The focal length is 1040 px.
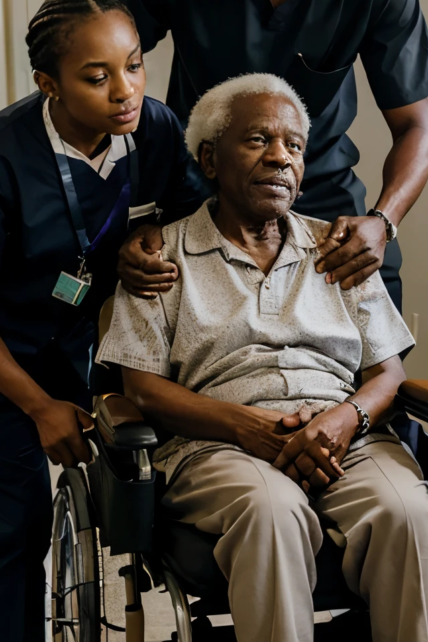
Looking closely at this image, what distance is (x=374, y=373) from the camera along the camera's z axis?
173 centimetres

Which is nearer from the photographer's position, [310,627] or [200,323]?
[310,627]

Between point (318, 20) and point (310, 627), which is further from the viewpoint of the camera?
point (318, 20)

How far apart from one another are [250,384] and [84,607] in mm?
419

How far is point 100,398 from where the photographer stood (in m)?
1.63

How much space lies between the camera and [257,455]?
1578 millimetres

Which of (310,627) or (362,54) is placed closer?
(310,627)

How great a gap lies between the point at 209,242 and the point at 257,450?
36 centimetres

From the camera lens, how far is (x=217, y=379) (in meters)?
1.67

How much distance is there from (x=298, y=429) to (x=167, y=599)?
1078 mm

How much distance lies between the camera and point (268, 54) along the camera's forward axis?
1.90m

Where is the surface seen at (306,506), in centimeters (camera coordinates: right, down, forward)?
(13, 26, 148)

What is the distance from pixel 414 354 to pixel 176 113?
1854mm

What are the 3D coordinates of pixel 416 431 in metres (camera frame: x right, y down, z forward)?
(0.33, 0.18, 1.72)

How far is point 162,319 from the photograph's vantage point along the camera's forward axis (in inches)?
66.0

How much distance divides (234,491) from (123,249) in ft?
1.49

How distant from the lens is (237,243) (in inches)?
68.4

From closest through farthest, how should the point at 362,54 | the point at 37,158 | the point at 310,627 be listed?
the point at 310,627, the point at 37,158, the point at 362,54

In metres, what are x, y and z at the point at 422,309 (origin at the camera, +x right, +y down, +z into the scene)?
(0.71, -0.04, 3.56)

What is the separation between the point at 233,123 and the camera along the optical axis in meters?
1.67

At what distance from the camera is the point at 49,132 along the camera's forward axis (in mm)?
1665

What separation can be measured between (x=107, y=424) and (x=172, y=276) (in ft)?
0.89

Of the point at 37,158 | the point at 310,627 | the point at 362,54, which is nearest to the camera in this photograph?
the point at 310,627
